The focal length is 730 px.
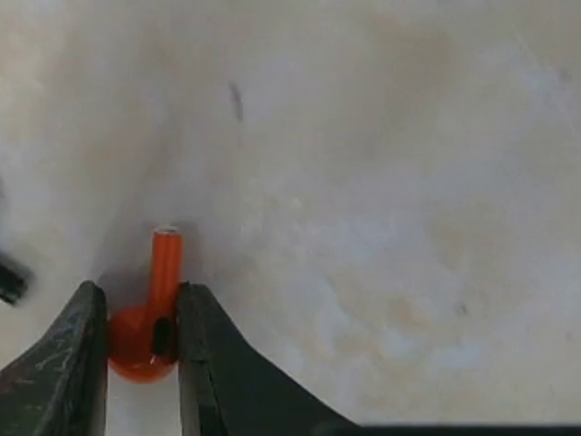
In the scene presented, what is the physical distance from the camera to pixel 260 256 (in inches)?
5.99

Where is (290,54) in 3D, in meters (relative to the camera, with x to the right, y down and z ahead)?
(0.000, -0.031, 0.141)

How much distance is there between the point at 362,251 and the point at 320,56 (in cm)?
4.2

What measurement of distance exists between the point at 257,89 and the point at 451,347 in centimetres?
7.2

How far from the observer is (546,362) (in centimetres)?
17.4

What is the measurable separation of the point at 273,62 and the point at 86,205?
4.6 centimetres

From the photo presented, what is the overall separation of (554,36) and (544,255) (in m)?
0.05

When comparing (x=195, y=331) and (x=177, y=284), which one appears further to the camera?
(x=177, y=284)

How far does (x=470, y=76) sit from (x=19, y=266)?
0.320 feet

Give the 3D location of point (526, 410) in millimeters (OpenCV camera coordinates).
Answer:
(53, 44, 177)

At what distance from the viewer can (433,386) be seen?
170mm

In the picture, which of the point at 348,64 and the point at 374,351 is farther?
the point at 374,351

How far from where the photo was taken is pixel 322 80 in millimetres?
144

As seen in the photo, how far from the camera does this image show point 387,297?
0.528ft

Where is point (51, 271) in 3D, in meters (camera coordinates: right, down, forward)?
(-0.049, 0.011, 0.144)

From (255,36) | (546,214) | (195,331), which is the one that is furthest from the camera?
(546,214)

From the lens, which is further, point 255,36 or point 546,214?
point 546,214

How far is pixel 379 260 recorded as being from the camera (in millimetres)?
158

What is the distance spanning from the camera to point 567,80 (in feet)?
0.51

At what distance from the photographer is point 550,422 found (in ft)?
0.59

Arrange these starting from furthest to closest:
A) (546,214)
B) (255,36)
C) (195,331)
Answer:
1. (546,214)
2. (255,36)
3. (195,331)

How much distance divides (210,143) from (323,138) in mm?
23

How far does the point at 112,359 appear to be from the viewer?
0.14 meters
